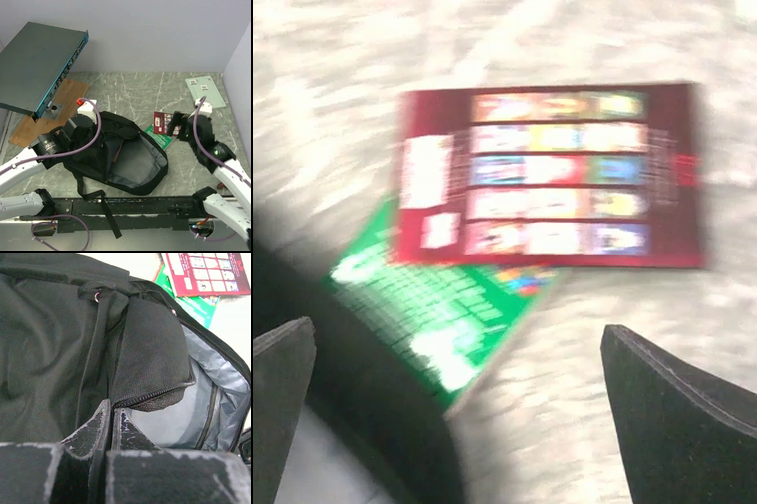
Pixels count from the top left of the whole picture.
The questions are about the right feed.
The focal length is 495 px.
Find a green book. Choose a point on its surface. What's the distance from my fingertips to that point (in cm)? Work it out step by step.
Where the fingertips would meet: pixel (455, 333), depth ≈ 14.9 cm
Green book: pixel (439, 307), depth ≈ 32.3 cm
Ahead = object depth - fingertip depth = 32.3 - 14.9 = 17.4 cm
Right of the fingertips ≈ -1.8 cm
Down from the fingertips ≈ 0.5 cm
Distance = √(ahead² + right² + down²) = √(17.4² + (-1.8)² + 0.5²) = 17.5 cm
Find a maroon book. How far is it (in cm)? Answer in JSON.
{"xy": [552, 171], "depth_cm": 32.4}
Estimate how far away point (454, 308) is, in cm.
32.0
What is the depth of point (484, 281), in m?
0.32
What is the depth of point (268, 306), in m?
0.28
